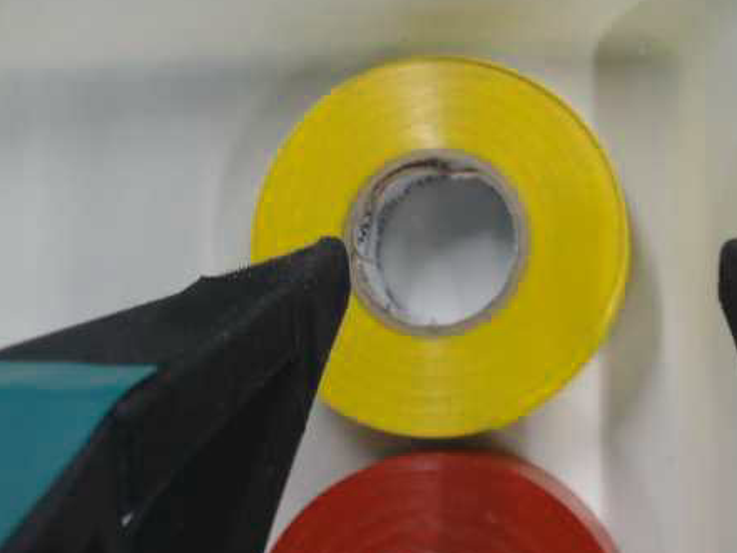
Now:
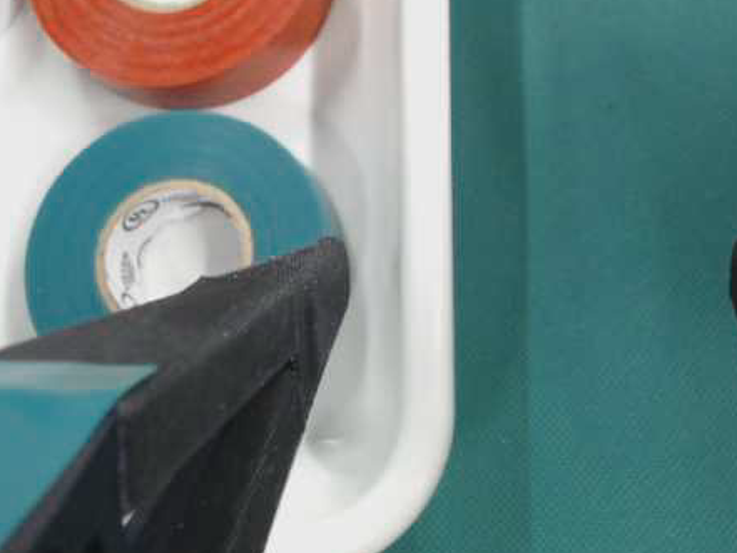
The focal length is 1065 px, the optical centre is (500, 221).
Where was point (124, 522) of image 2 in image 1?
on the gripper
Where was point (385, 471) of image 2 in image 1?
out of view
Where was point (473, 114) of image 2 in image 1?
out of view
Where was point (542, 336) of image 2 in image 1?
out of view
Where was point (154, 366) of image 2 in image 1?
on the gripper
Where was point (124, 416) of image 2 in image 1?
on the gripper
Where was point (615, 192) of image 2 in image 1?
out of view
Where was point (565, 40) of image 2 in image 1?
out of view
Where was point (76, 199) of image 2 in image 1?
out of view
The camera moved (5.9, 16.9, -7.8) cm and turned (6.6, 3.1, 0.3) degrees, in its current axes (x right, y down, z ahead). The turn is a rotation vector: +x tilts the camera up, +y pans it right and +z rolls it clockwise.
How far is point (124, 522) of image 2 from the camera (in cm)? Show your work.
Same point in image 1: it moves with the camera, so can't triangulate
Estimated depth ≈ 9.3 cm
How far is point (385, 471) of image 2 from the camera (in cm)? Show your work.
Same point in image 1: out of view, so can't triangulate
Estimated depth ≈ 20.8 cm
